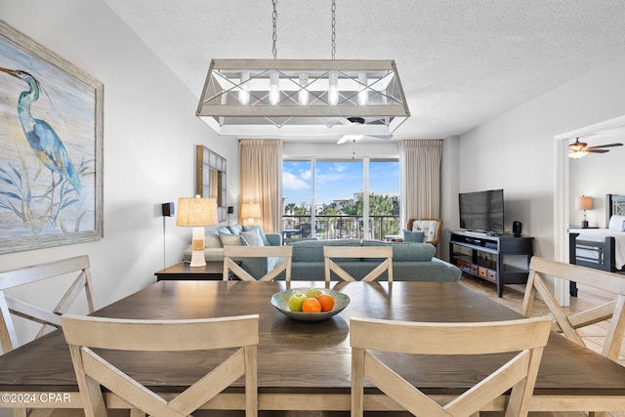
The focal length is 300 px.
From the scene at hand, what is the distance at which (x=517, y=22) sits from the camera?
2350 millimetres

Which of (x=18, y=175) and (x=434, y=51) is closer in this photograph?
(x=18, y=175)

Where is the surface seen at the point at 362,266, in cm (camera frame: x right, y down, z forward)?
(48, 55, 291)

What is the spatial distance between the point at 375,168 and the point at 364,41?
13.8 ft

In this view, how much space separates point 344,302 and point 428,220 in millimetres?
5337

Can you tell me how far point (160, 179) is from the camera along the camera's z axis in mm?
2920

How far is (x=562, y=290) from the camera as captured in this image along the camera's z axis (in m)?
3.66

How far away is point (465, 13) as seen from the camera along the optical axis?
223 cm

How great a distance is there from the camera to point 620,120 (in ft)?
9.43

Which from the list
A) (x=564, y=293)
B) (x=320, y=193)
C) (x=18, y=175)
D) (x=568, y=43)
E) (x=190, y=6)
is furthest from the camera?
(x=320, y=193)

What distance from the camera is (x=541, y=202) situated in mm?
3904

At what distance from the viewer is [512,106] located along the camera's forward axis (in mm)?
4316

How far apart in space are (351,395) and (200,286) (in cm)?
127

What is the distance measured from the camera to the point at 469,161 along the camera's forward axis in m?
5.72

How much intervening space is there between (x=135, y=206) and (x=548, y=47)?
3833 mm

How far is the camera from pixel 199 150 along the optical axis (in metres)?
3.84

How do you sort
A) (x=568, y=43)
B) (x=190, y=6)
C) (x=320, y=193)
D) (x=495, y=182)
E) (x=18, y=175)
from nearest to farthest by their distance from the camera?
(x=18, y=175) → (x=190, y=6) → (x=568, y=43) → (x=495, y=182) → (x=320, y=193)

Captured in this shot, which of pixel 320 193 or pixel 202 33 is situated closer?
pixel 202 33

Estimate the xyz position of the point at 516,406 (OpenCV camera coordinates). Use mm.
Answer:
(459, 447, 686)

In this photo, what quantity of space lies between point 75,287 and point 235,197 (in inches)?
178

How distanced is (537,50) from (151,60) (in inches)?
138

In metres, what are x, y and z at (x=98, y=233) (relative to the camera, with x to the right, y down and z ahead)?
(-1.42, 0.17, 2.01)

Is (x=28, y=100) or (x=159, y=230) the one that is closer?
(x=28, y=100)
